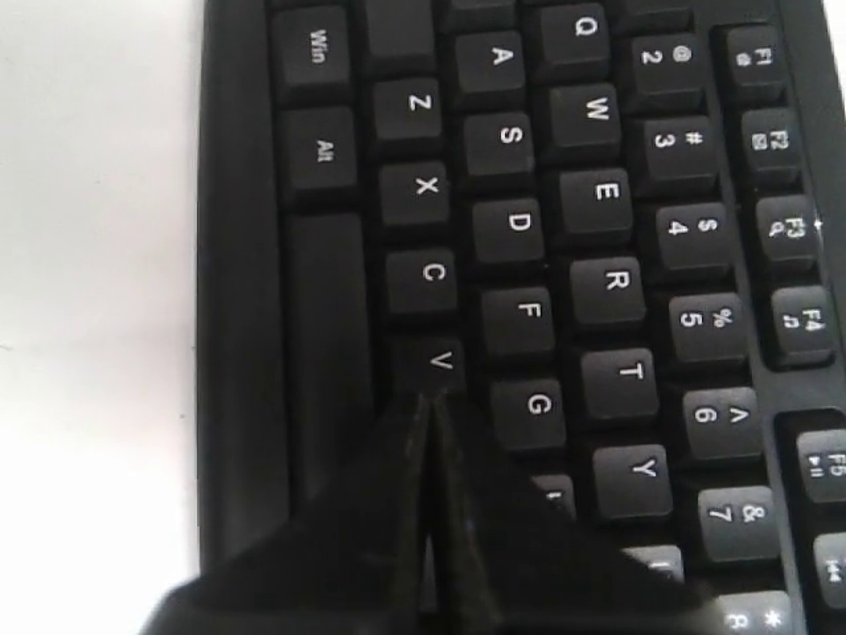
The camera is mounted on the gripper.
With 6.4 cm more along my pointing direction, would I still be short of the keyboard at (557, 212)?
=> no
Is the arm lined up on the keyboard, give or take 2 cm?
=> no
